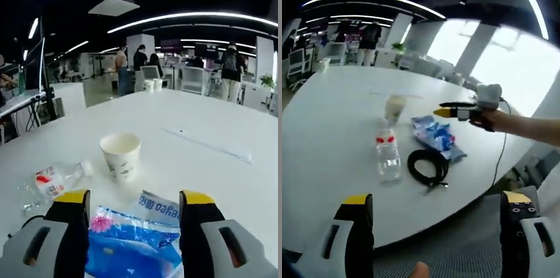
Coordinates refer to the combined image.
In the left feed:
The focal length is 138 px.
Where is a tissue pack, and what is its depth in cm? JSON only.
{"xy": [133, 247], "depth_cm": 11.4}
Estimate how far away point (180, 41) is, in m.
2.70
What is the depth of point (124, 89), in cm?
381.9
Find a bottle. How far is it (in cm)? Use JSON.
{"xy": [51, 181], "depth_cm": 19.8}
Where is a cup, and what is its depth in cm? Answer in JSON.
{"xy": [120, 155], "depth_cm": 21.5}
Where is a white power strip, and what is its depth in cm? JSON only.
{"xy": [208, 145], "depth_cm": 34.7}
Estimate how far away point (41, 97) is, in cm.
46.3
